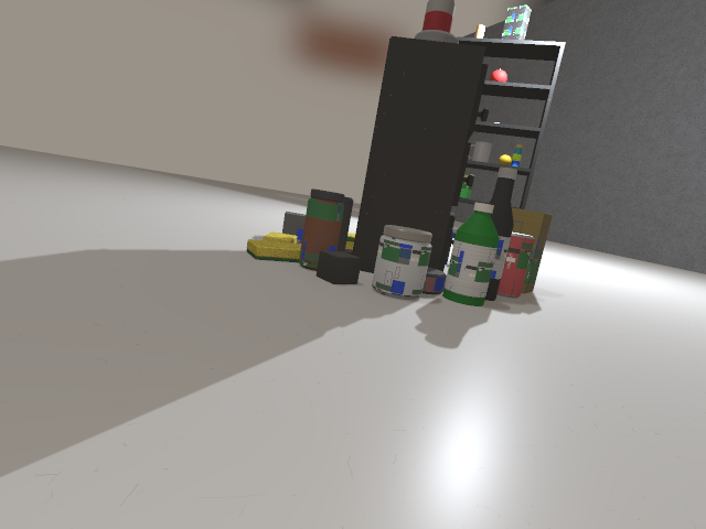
What's the straight distance from the bottle at (472, 258) over to the sponge at (274, 250)?
(A) 51.0 cm
(B) 34.3 cm
(C) 75.7 cm

(B) 34.3 cm

How far from the camera would you say the jar at (402, 262) is?
(A) 97.3 cm
(B) 60.6 cm

(B) 60.6 cm

The spot at pixel (385, 244) or the can at (515, 265): which one is nearer the camera?
(A) the spot at pixel (385, 244)
(B) the can at (515, 265)

(A) the spot at pixel (385, 244)

What's the depth of the bottle at (472, 258) in this frame?
(A) 64.7 cm
(B) 141.6 cm

(A) 64.7 cm

What's the camera's distance to the sponge at (274, 250)?
(A) 24.5 cm
(B) 73.5 cm
(C) 42.4 cm
(D) 127.4 cm

(B) 73.5 cm

What's the distance to the spot at pixel (426, 103) from the camera position?
(A) 139.6 cm
(B) 72.6 cm

(B) 72.6 cm

